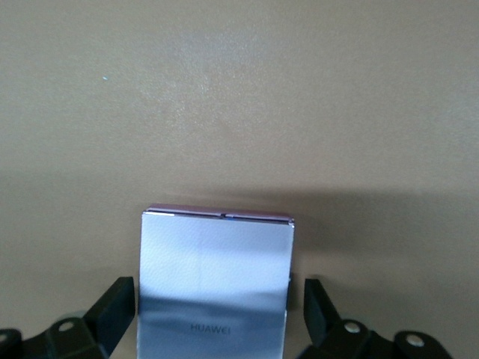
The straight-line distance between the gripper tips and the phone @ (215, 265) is 3 centimetres.
